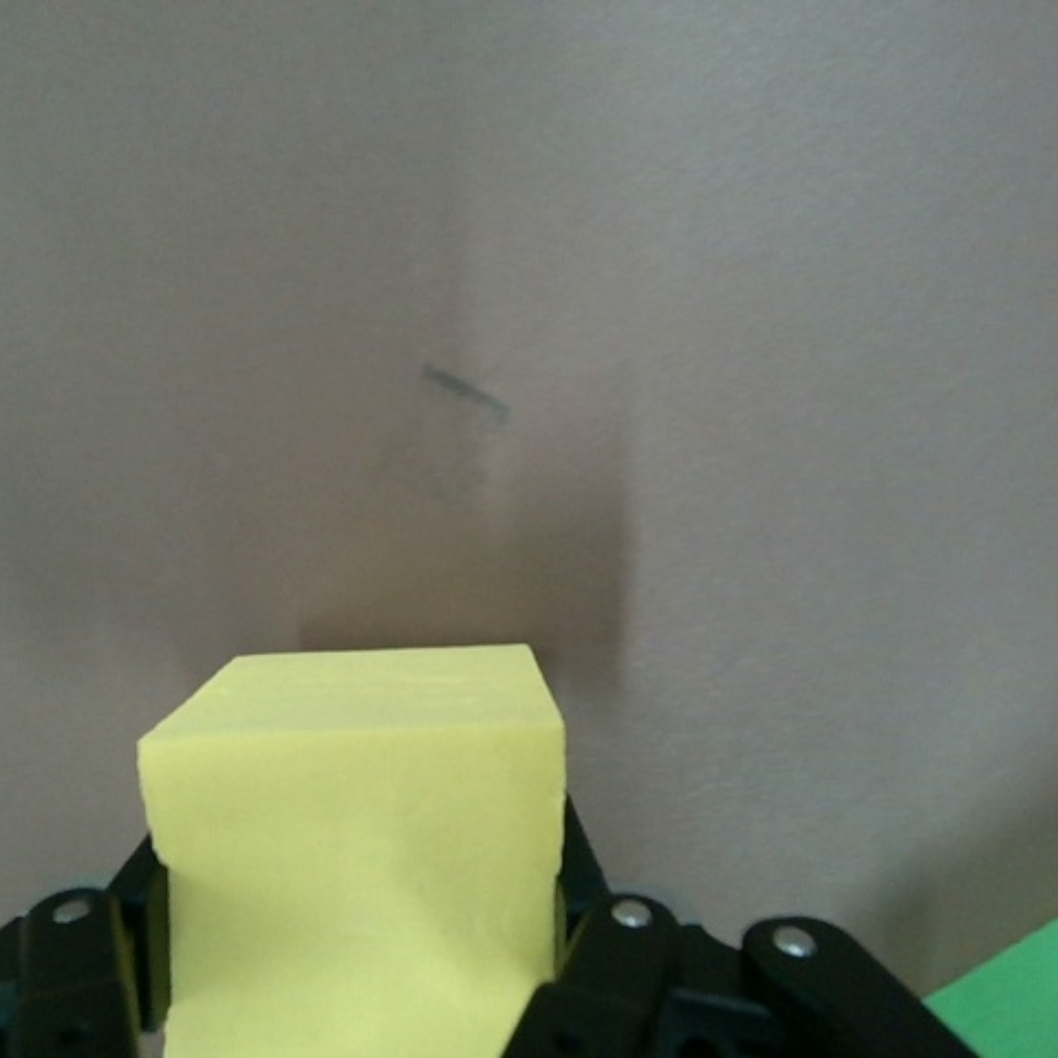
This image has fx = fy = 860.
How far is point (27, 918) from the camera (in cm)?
11.3
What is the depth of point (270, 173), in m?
0.174
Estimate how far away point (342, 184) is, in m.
0.173
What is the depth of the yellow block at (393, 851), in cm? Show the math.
Real size ≈ 6.0 cm
Endpoints: (157, 851), (558, 851)
Size in pixels = 558 - 157 = 401 px
Depth = focal length × real size / size in pixels = 860 × 6.0 / 401 = 12.9 cm
